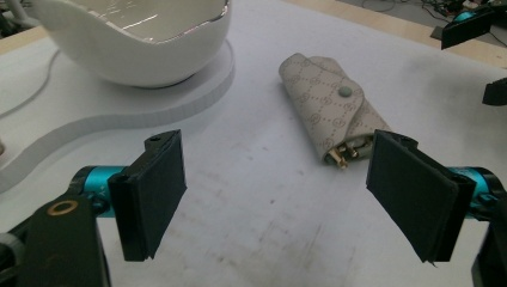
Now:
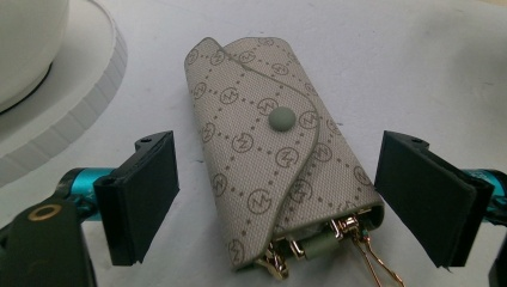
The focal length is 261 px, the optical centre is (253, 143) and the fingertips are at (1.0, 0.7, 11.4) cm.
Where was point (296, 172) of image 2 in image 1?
[355, 112]
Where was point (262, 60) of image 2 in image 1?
[328, 67]
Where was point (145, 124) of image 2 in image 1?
[254, 98]
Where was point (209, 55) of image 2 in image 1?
[299, 62]
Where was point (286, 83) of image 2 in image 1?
[344, 77]
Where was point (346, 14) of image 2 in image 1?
[366, 52]
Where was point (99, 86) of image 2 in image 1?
[230, 76]
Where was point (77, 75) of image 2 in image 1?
[215, 69]
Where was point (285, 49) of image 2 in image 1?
[337, 64]
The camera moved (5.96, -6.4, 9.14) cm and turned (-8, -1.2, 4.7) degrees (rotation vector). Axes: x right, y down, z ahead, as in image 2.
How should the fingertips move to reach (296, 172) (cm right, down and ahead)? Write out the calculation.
Match in image 1: (355, 112)
Lens distortion: small
Without the rotation = (355, 112) rotated by (8, 1.2, -4.7) degrees = (360, 65)
Shift in y = 65 - 172 = -107 px
Pixels from centre = 65 - 143 = -78 px
Depth = (focal length * move down - pixels from centre * move ahead) / shift = (261 * (-6.4) - (-78) * 9.14) / (-107) = (-1670.4 - (-712.92)) / (-107) = -957.48 / (-107) = 8.9 cm
Right of the camera = (x - centre x) * depth / focal length = (296 - 253) * 8.9 / 261 = 1.5 cm
Down from the camera = (y - centre y) * depth / focal length = (172 - 143) * 8.9 / 261 = 1.0 cm
From the fingertips = (right, down, depth) - fingertips = (1.5, 1.0, 8.9) - (1.0, 0.7, 11.4) = (0.5, 0.3, -2.5) cm
Between the fingers? yes
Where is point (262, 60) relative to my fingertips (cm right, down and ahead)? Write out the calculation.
Match in image 1: (328, 67)
Lens distortion: small
Without the rotation = (328, 67) rotated by (8, 1.2, -4.7) degrees = (330, 18)
Shift in x = 330 - 262 = 68 px
Pixels from centre = 330 - 253 = 77 px
Depth = (focal length * move right - pixels from centre * move ahead) / shift = (261 * 5.96 - 77 * 9.14) / 68 = (1555.56 - 703.78) / 68 = 851.78 / 68 = 12.5 cm
Right of the camera = (x - centre x) * depth / focal length = (262 - 253) * 12.5 / 261 = 0.4 cm
Down from the camera = (y - centre y) * depth / focal length = (60 - 143) * 12.5 / 261 = -4.0 cm
From the fingertips = (right, down, depth) - fingertips = (0.4, -4.0, 12.5) - (1.0, 0.7, 11.4) = (-0.6, -4.7, 1.1) cm
Between the fingers? no
